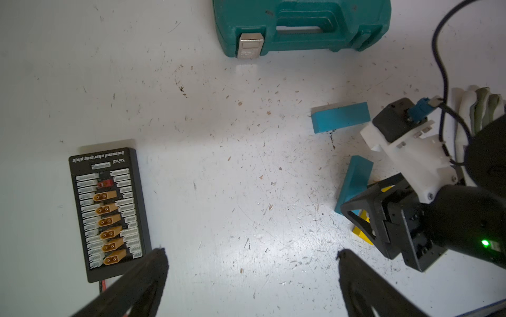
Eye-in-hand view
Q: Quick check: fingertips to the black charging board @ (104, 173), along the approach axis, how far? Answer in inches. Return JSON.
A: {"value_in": 4.9}
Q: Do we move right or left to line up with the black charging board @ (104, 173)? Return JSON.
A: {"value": "left"}
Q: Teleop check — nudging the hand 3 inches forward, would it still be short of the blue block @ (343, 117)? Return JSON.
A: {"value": true}
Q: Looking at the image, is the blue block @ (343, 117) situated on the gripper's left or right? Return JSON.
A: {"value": "right"}
